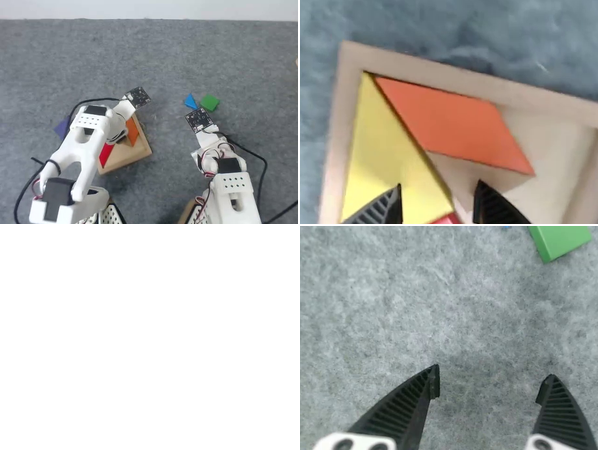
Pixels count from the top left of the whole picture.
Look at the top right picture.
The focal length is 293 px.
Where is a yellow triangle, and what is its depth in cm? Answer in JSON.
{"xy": [384, 153], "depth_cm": 12.8}
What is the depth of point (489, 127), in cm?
12.2
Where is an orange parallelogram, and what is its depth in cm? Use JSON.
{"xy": [452, 123], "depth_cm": 12.2}
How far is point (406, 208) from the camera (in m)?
0.134
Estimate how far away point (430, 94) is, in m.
0.119
